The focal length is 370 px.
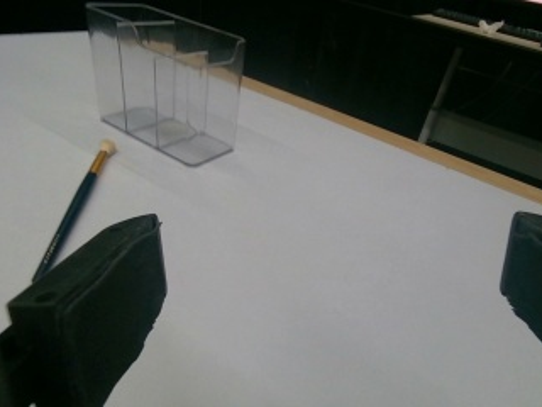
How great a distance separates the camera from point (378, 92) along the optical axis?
1.658 metres

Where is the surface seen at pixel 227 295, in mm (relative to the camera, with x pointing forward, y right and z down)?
(214, -24, 53)

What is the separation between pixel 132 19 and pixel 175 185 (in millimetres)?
173

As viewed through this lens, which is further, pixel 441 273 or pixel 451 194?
pixel 451 194

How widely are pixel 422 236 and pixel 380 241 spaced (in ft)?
0.135

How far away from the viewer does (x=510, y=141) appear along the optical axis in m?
1.490

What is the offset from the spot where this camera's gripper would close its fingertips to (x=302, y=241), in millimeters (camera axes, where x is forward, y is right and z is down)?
(152, 5, 21)

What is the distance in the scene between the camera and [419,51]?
4.934 ft

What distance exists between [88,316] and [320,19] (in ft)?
5.343

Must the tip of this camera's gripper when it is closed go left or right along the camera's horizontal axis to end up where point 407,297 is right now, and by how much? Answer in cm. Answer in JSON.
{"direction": "right", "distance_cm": 7.0}

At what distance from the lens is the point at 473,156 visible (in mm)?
1655

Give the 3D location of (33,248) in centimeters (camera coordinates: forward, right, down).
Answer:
(22.3, -13.7, 2.6)

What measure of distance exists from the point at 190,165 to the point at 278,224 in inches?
3.97

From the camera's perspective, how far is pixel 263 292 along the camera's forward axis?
8.63 inches

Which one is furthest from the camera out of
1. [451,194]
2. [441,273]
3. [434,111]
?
[434,111]

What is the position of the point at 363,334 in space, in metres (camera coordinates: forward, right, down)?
(0.203, 0.052, 0.074)

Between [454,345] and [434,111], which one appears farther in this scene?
[434,111]

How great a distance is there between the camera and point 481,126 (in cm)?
153.1

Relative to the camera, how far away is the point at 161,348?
182 mm

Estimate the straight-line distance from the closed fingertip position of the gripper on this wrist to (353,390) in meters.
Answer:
0.108

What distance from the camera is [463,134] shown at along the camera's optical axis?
158.0 centimetres

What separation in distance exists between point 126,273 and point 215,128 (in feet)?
0.861

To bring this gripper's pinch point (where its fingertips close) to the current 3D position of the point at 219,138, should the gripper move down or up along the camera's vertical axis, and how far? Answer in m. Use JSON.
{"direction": "up", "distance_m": 0.065}

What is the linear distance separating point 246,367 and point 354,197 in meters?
0.188

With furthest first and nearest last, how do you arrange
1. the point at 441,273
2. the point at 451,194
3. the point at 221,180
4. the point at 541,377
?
the point at 451,194, the point at 221,180, the point at 441,273, the point at 541,377

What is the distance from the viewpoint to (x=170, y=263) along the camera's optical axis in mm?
229

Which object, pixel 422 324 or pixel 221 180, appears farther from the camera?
pixel 221 180
